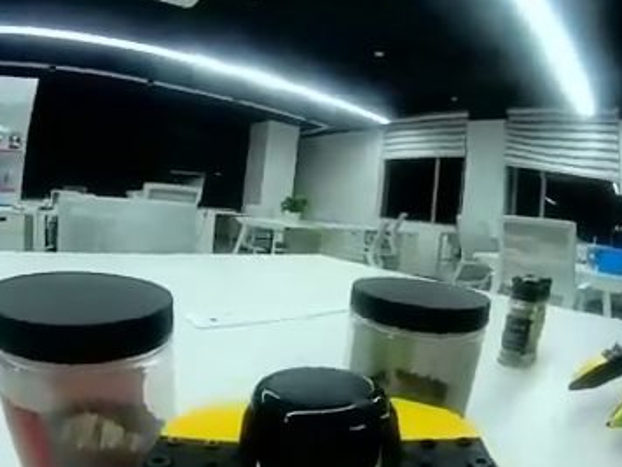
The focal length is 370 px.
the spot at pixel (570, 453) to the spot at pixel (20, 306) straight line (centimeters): 34.7
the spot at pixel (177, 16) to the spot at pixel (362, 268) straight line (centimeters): 287.7
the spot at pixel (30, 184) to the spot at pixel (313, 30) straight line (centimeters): 359.1
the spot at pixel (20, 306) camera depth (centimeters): 9.5
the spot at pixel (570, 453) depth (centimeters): 19.3
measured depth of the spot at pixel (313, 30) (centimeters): 296.5
